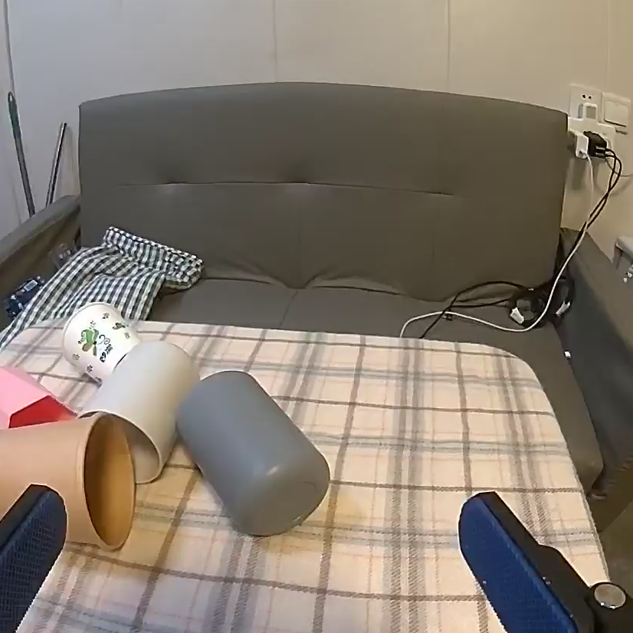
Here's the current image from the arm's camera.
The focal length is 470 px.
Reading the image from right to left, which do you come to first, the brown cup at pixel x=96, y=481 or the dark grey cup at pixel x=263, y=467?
The dark grey cup.
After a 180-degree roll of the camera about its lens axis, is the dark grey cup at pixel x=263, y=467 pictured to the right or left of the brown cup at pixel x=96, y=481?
Left.
